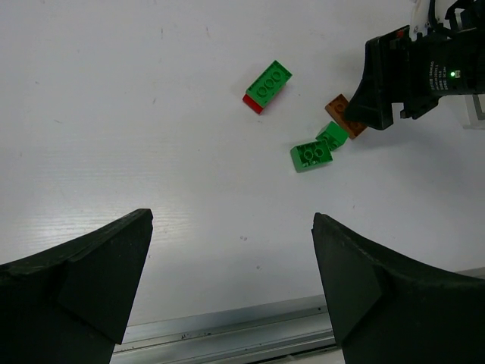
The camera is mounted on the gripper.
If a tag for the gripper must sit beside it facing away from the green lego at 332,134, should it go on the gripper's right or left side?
Left.
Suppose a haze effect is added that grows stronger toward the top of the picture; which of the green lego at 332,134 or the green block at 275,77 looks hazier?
The green block.
